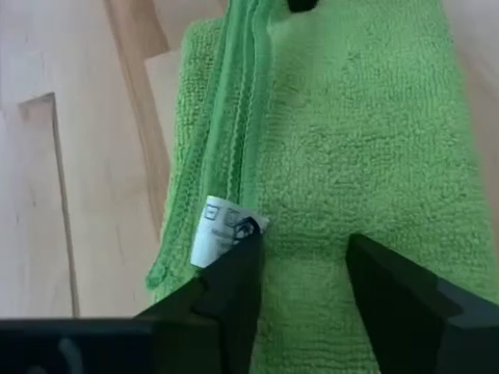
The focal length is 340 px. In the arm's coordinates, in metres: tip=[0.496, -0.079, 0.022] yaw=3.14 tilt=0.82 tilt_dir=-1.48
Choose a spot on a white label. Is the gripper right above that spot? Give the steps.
White label: pixel (216, 231)
Going straight down, the gripper lands at: (307, 249)
Gap right in the image ≈ -0.025 m
Gap up in the image ≈ 0.001 m
Image right, in the arm's axes = (cos(yaw), sin(yaw)) = (cos(3.14), sin(3.14)) = (-1.000, 0.002)
Image up, in the arm's axes = (-sin(yaw), cos(yaw)) = (-0.002, -1.000)
Move = gap right × image right + gap up × image up = -0.025 × (-1.000, 0.002) + 0.001 × (-0.002, -1.000) = (0.025, -0.001) m
Target = tip + move = (0.496, -0.079) + (0.025, -0.001) = (0.521, -0.080) m
Length of the move = √(0.025² + (-0.001)²) = 0.025 m
Lined up (within 0.02 m)? 0.025 ≥ 0.02, so no
